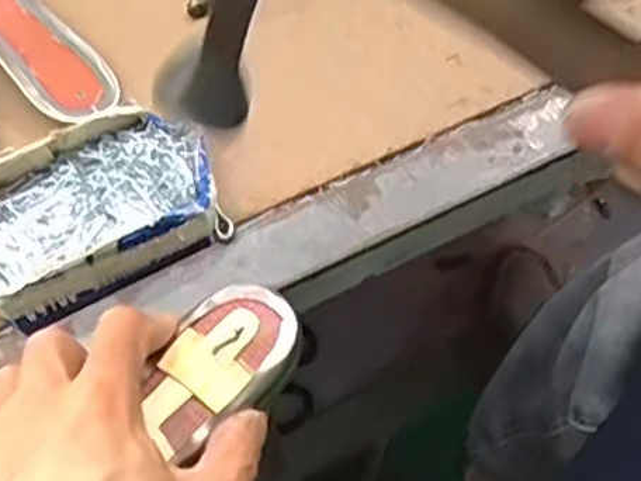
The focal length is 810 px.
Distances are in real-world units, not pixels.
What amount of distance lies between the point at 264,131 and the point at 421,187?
87mm

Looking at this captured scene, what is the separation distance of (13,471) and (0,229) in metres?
0.180

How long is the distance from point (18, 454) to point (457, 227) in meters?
0.244

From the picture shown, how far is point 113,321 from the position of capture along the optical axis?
0.956 ft

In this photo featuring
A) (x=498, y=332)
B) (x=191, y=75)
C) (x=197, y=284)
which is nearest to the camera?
(x=191, y=75)

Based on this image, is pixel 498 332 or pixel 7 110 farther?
pixel 498 332

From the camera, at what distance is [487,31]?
0.716ft

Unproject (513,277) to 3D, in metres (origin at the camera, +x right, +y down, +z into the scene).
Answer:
(0.185, 0.036, 0.773)

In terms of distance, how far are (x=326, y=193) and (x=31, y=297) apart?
0.495 feet

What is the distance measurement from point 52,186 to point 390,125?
0.178m

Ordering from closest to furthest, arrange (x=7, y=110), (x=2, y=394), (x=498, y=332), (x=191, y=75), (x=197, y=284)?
(x=191, y=75) < (x=2, y=394) < (x=197, y=284) < (x=7, y=110) < (x=498, y=332)

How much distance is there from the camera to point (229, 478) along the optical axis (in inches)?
10.97

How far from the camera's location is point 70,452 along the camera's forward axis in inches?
9.92

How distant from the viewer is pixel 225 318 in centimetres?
32.9

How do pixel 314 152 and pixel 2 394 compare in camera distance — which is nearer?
pixel 2 394

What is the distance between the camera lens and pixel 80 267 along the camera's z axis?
0.367 m

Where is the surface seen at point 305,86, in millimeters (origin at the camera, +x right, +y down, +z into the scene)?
(-8, -82, 430)

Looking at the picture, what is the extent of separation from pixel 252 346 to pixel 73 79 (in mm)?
201

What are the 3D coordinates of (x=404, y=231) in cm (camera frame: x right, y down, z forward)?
(4.2, -0.5, 40.4)

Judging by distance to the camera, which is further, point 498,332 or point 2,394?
point 498,332

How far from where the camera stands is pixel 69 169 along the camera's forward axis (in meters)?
0.411

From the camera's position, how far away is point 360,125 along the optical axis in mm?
431

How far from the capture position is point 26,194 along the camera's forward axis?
0.409 meters
